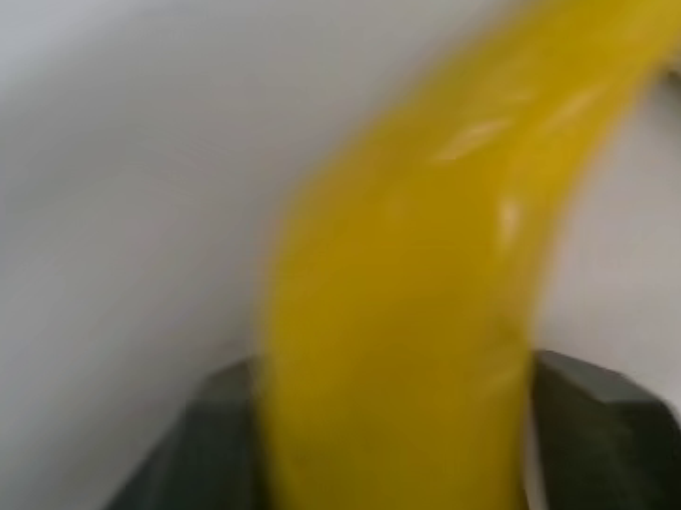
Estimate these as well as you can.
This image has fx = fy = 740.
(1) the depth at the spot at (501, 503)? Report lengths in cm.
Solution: around 7.6 centimetres
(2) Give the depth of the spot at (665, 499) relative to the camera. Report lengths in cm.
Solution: around 6.4 centimetres
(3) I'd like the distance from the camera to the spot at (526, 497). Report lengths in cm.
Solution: around 7.9 centimetres
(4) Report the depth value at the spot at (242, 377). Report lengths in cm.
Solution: around 7.8 centimetres
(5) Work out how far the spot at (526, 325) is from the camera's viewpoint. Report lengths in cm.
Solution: around 8.0 centimetres
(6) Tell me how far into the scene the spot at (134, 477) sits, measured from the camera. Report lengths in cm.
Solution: around 6.6 centimetres
